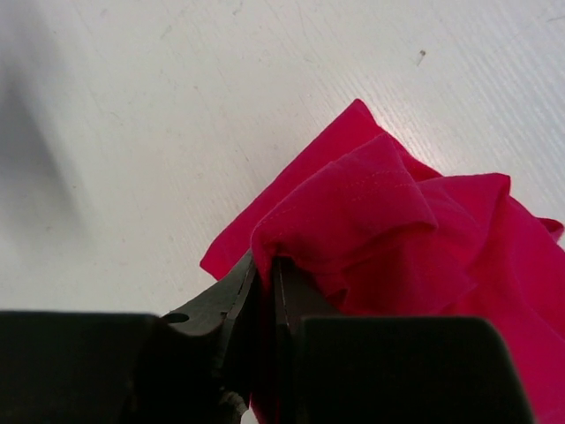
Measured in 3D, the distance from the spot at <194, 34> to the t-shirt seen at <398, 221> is 0.231 m.
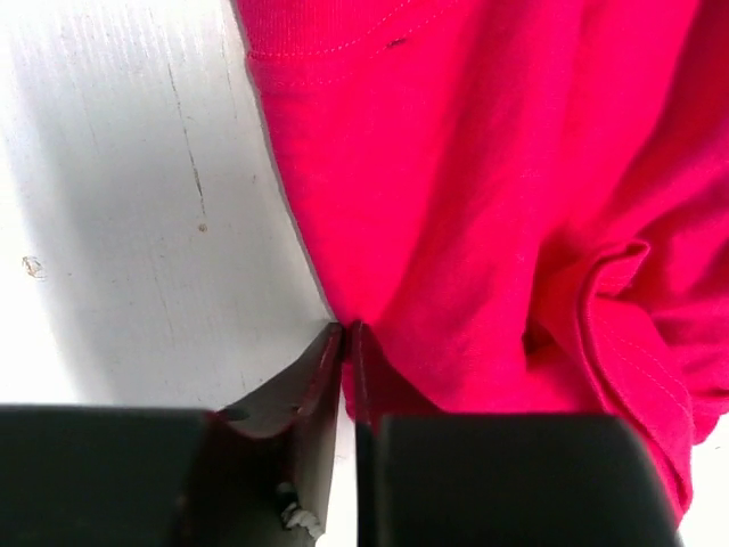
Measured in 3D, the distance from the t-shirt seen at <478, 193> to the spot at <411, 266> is 0.030 m.
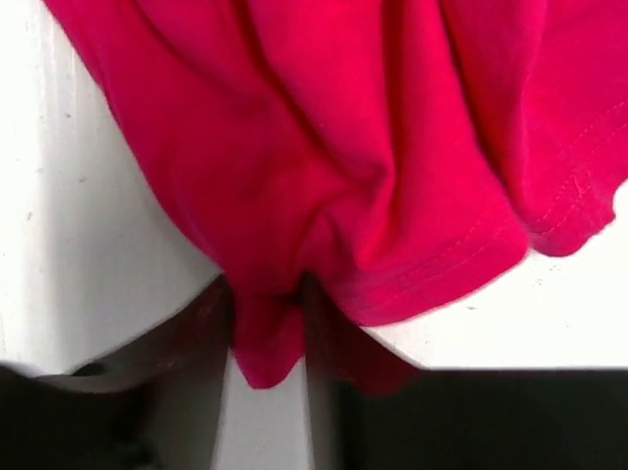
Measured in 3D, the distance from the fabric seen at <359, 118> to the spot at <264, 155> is 0.029 m.
